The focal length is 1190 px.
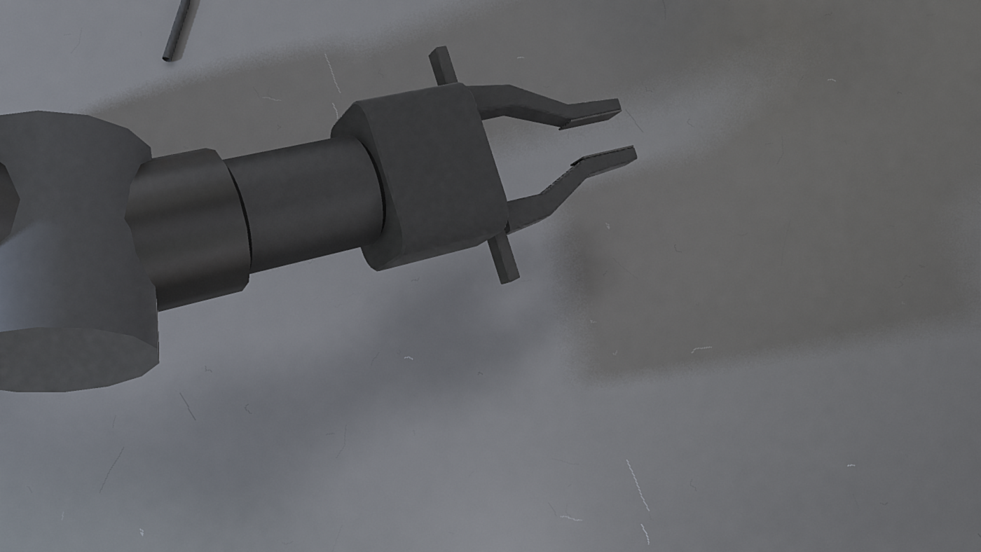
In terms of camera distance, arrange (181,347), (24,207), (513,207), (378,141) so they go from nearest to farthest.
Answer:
1. (24,207)
2. (378,141)
3. (513,207)
4. (181,347)

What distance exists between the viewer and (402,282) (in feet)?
2.129

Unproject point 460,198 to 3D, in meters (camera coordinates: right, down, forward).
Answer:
(-0.013, -0.033, 0.515)

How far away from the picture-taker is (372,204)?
50.4 cm

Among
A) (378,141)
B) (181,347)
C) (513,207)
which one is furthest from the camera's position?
(181,347)

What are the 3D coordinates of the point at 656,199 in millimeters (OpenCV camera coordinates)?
(93, -43, 665)

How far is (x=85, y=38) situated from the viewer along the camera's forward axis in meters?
0.705

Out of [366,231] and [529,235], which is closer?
[366,231]

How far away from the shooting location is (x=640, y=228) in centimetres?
65.9

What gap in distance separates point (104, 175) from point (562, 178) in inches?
8.31

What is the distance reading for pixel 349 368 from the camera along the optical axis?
24.89 inches

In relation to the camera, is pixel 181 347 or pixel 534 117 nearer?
pixel 534 117

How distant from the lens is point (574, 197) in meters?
0.666

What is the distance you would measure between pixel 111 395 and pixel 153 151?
14.3 centimetres

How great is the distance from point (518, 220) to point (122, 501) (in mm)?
252

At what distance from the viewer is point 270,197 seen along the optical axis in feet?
1.586

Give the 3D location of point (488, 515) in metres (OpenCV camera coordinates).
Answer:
(-0.001, 0.121, 0.604)

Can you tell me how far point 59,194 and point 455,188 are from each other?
162mm

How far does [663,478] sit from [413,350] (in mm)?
147

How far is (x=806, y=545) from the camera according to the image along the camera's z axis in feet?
1.960

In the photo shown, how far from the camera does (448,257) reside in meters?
0.654

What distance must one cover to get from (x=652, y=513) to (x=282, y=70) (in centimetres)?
32.7
